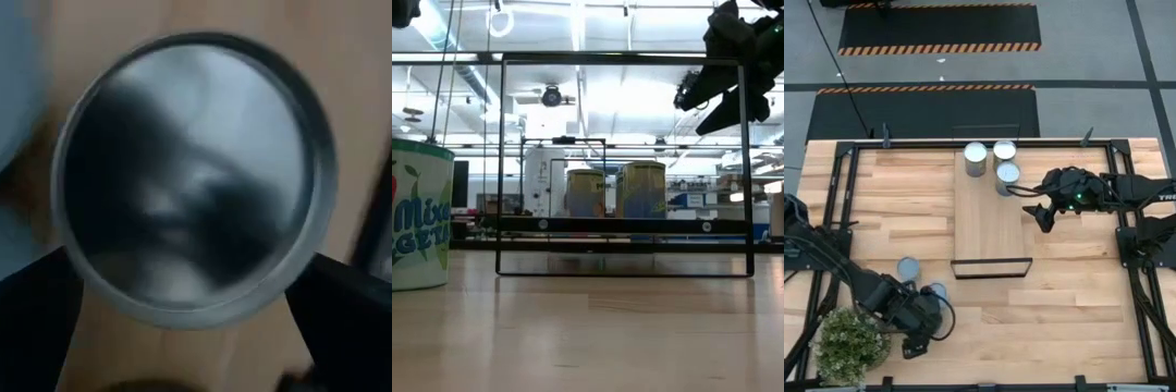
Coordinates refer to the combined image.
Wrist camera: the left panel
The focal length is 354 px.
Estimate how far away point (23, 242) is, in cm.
11.7
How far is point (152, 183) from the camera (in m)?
0.078
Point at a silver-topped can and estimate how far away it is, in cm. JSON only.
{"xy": [193, 179], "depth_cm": 7.8}
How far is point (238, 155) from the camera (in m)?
0.078
